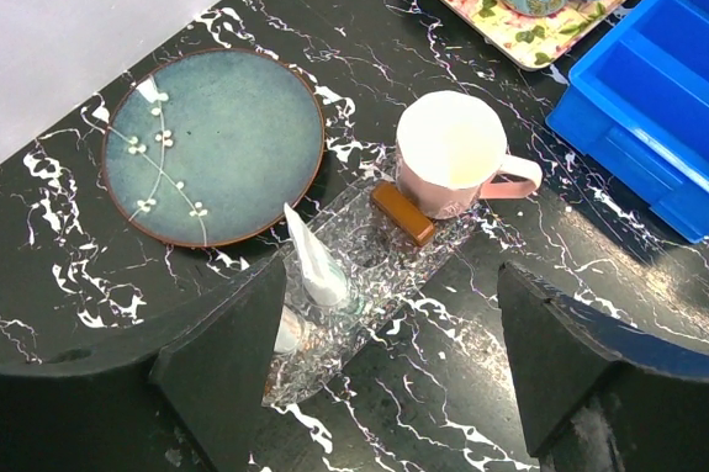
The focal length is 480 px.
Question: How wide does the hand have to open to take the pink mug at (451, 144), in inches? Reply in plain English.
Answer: The span of the pink mug at (451, 144) from edge to edge is 3.6 in.

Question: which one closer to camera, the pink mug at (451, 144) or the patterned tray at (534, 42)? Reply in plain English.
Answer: Of the pink mug at (451, 144) and the patterned tray at (534, 42), the lower depth value goes to the pink mug.

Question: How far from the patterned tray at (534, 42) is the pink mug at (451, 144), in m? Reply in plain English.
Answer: Taking depth into account, the pink mug at (451, 144) and the patterned tray at (534, 42) are 0.247 m apart.

